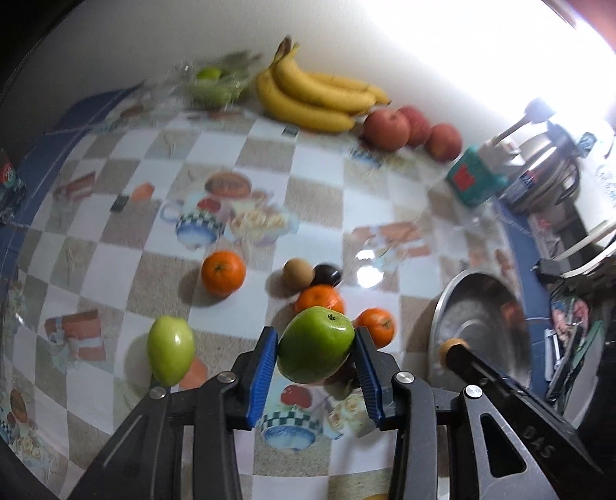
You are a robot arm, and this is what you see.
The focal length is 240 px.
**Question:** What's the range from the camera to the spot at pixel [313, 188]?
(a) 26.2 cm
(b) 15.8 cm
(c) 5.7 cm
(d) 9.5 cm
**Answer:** (a)

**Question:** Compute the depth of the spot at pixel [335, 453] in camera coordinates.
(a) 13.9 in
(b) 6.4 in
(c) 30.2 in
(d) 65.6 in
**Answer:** (b)

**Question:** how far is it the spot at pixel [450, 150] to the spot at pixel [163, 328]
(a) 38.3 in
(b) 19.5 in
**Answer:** (b)

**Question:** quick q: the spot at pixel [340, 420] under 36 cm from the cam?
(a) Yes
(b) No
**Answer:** (a)

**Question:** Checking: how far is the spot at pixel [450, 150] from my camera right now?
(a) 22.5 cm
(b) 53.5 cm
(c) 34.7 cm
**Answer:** (c)

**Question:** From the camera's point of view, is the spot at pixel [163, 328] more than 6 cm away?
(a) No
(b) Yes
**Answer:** (b)

